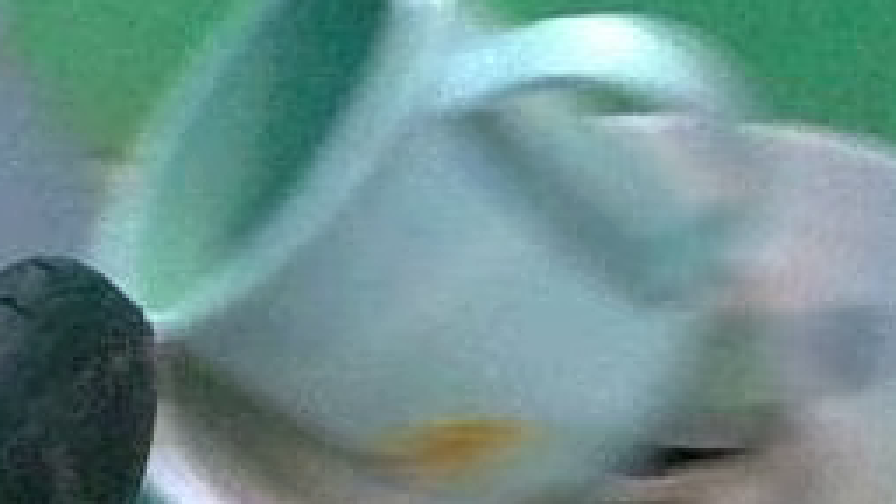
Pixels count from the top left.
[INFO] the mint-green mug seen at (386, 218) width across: 0.072 meters
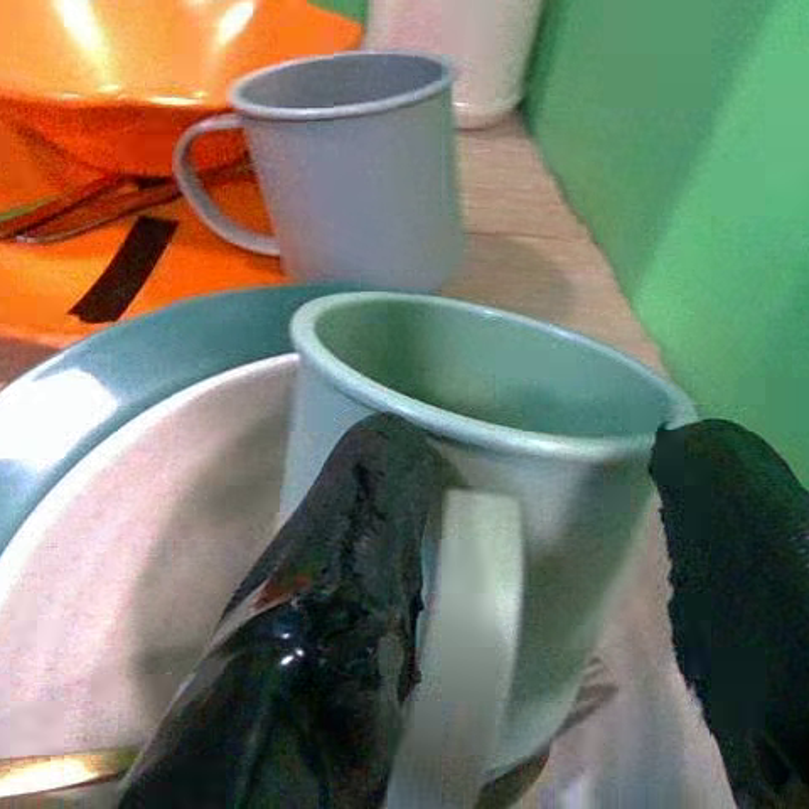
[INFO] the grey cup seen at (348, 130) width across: 0.109 meters
